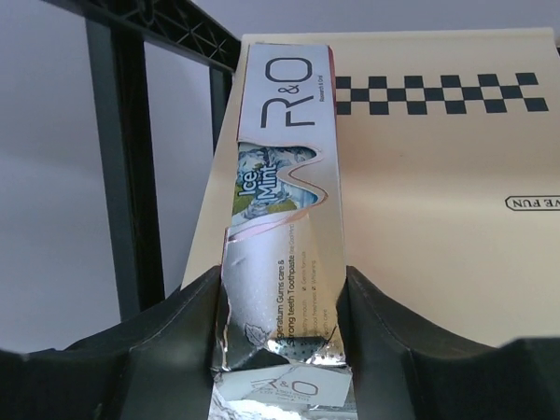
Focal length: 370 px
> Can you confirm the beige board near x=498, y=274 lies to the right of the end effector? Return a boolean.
true
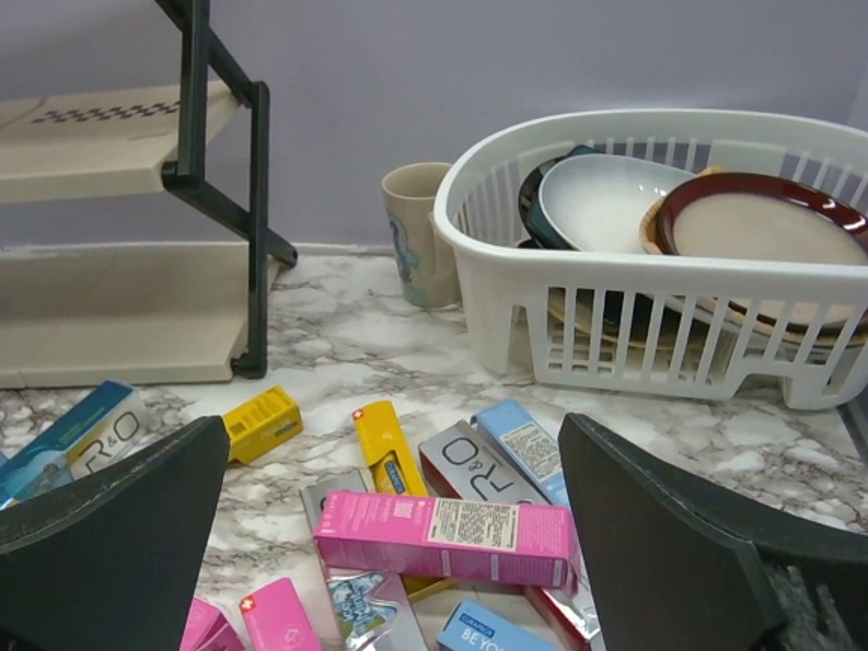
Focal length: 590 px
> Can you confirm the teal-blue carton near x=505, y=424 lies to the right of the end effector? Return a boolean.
true
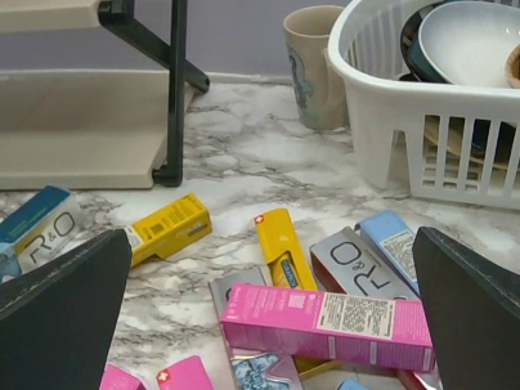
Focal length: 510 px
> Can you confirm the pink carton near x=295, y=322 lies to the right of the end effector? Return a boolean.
true
